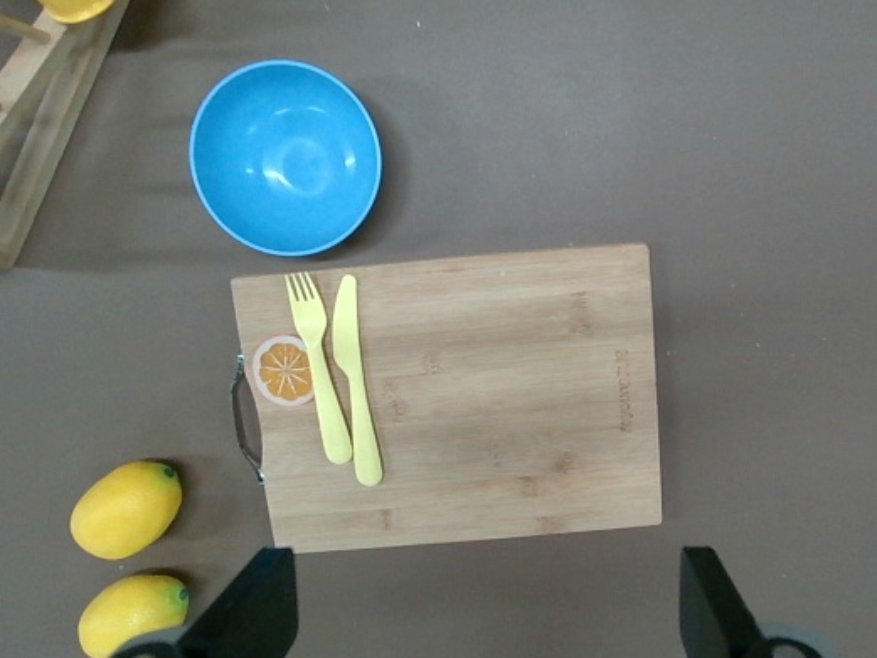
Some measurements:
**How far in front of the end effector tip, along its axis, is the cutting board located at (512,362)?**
361 millimeters.

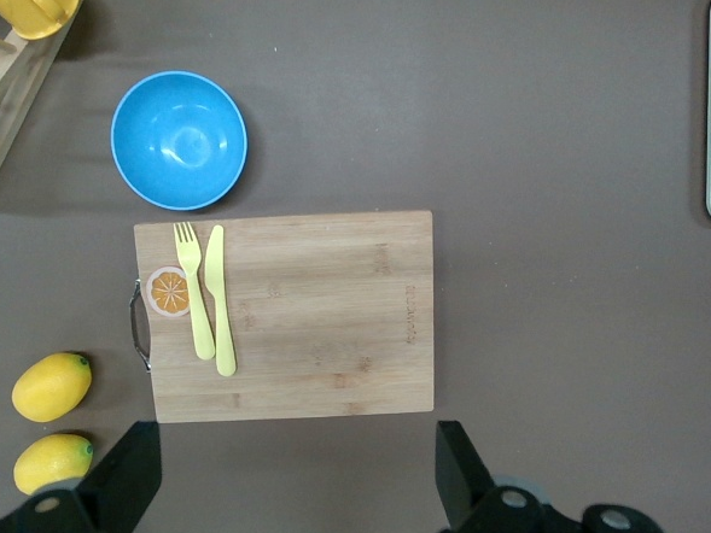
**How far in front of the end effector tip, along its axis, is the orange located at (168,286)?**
358 millimeters.

